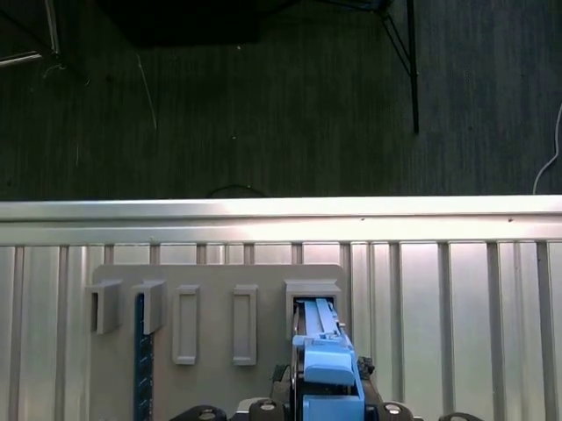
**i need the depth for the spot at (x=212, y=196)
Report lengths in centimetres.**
105.7 cm.

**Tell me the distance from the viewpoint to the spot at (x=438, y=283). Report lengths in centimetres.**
Approximately 28.3 cm.

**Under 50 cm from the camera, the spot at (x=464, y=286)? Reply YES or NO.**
YES

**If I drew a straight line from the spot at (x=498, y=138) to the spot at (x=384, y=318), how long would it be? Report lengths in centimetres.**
I'd say 102.3 cm.

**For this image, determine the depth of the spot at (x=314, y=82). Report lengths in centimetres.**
Somewhere near 106.0 cm.

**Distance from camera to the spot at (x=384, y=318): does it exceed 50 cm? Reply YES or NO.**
NO

